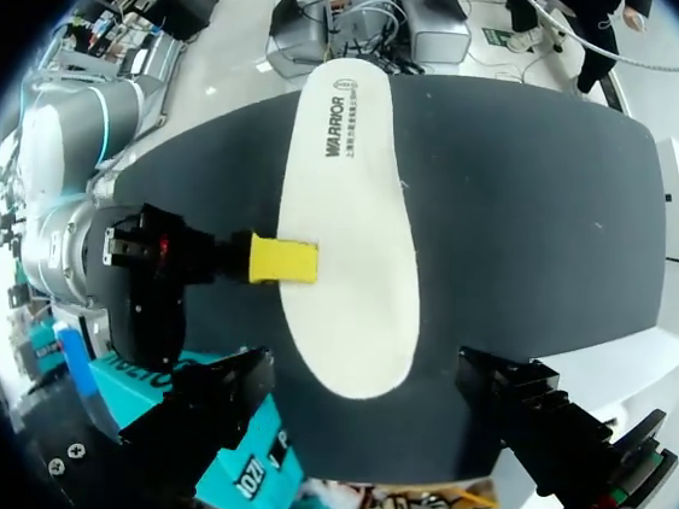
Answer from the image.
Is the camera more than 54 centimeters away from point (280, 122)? Nope.
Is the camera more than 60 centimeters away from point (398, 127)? Nope.
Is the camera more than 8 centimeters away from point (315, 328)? Yep.
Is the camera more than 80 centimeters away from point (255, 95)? Yep.
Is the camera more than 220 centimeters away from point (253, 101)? Nope.
